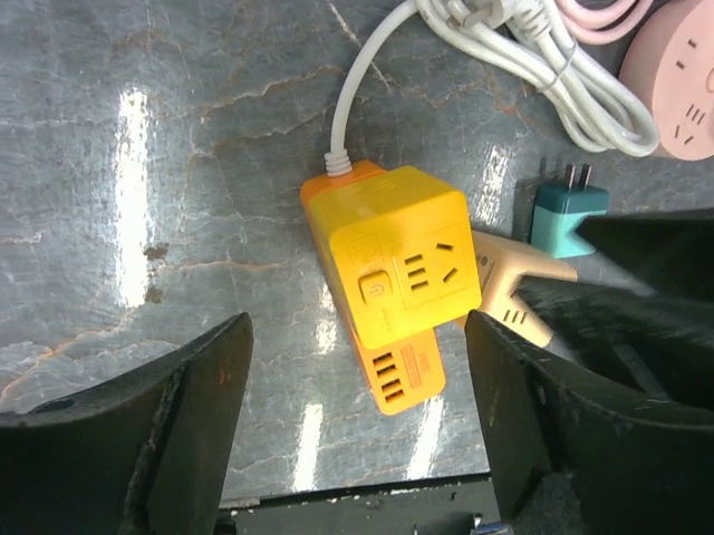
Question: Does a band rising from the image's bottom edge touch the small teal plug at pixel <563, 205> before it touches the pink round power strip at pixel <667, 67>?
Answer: yes

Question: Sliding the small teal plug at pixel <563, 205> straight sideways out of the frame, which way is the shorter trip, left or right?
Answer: right

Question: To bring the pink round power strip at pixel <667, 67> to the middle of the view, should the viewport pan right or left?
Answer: right

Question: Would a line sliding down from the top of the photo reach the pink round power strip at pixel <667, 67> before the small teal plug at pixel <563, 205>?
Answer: yes

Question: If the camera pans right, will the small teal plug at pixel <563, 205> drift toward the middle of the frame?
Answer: yes

